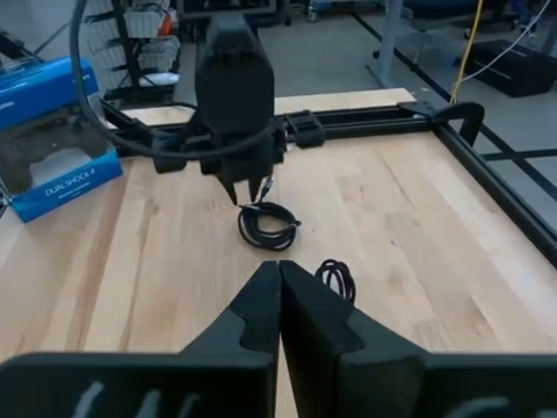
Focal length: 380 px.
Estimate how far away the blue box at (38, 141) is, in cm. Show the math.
Actual size: about 18.7 cm
Edges: (5, 75), (68, 200)
Size in the image = sqrt((68 - 5)^2 + (200 - 75)^2) = 140 px
Distance from the camera = focal length * actual size / size in the image = 380 * 18.7 / 140 = 50.8 cm
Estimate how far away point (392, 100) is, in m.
0.74
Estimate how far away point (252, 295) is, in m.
0.08
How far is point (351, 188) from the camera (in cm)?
55.3
